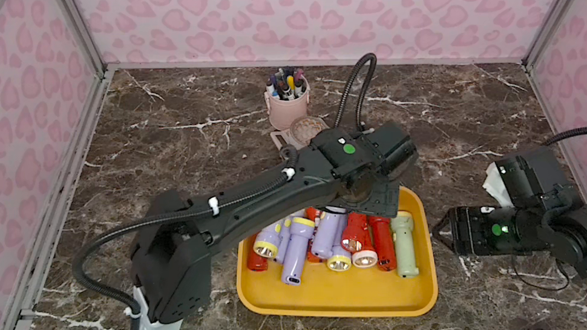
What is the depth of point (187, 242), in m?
0.457
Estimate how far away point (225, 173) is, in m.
1.022
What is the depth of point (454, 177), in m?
1.007
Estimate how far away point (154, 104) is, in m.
1.151
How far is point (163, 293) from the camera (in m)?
0.470
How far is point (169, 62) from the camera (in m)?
1.267
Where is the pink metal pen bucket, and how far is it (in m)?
(285, 115), 1.037 m
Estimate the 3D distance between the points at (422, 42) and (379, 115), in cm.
26.1
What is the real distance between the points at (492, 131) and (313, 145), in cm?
69.3
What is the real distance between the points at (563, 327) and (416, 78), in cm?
62.7
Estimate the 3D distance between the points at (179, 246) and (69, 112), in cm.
83.2
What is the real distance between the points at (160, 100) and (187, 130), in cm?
12.5
